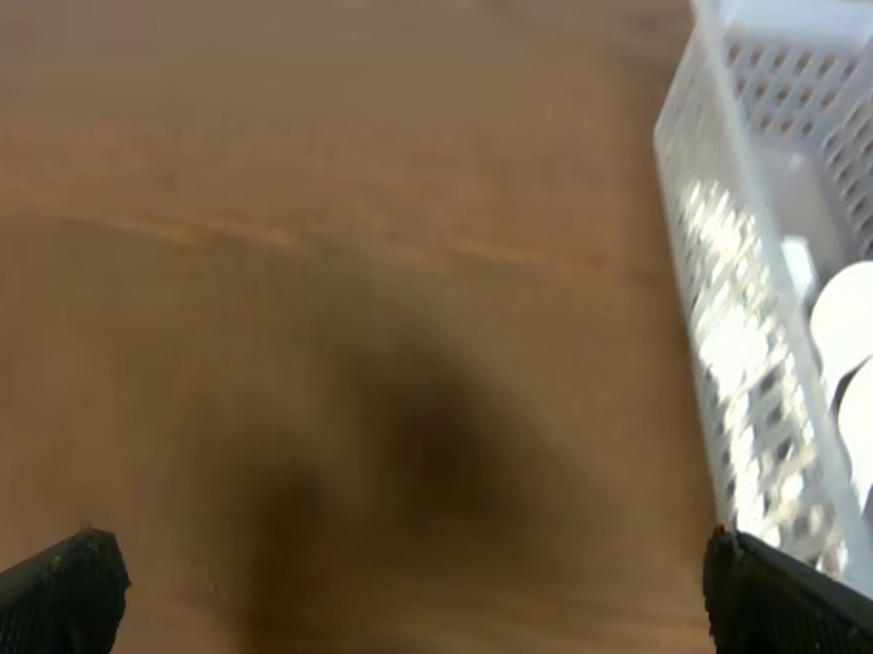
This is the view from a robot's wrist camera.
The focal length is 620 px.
How far forward must the end effector still travel before its fingertips draw even with the white basket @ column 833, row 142? Give it in inches.
Around 12.5 in

In the left-right direction, how far is the white basket from the fingers? Give it in inches.
Right by 10.1 in

